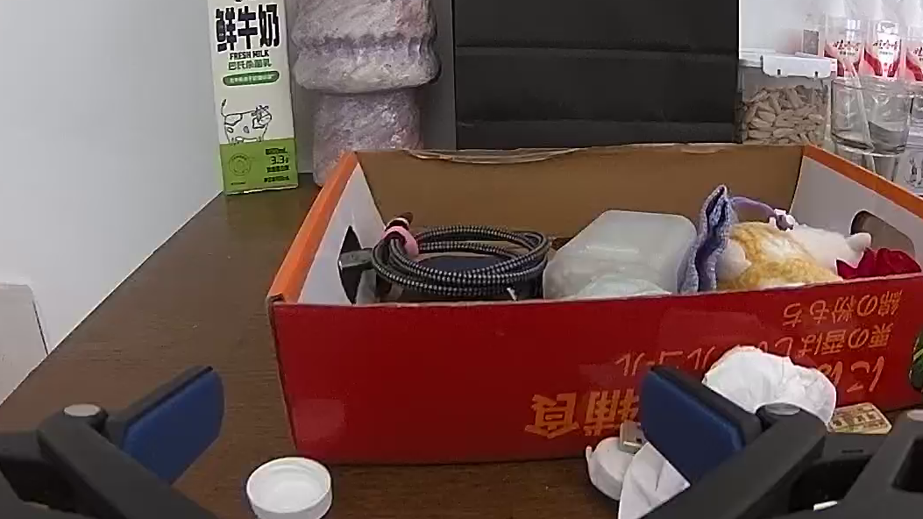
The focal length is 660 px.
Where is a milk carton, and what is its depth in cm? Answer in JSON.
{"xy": [250, 63], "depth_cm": 56.9}
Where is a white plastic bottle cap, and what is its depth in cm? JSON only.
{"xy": [288, 490], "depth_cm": 21.0}
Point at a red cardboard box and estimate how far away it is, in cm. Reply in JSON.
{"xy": [536, 375], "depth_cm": 21.7}
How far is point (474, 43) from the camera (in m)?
0.54
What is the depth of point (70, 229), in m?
0.74
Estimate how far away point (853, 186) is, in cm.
36.0
